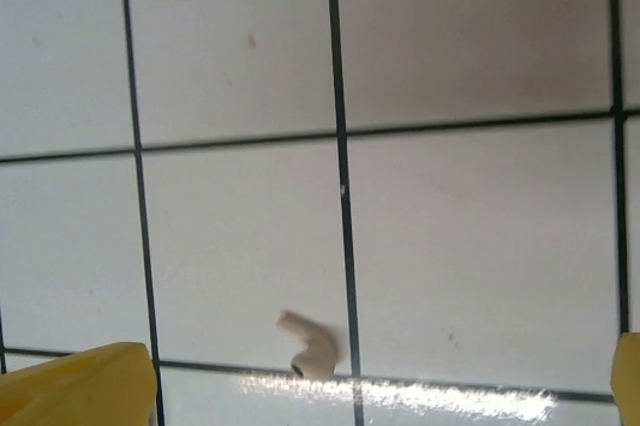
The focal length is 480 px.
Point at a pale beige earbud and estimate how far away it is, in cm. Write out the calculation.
Position in the image: (312, 345)
Endpoints: (300, 317), (320, 379)
Size in pixels = √((320 − 300)² + (379 − 317)²) = 65 px
Actual size ≈ 2.7 cm
Depth = focal length × actual size ÷ size in pixels = 480 × 2.7 ÷ 65 = 19.9 cm
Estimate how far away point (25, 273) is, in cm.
24.2
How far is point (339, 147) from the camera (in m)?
0.189
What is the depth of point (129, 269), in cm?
22.3
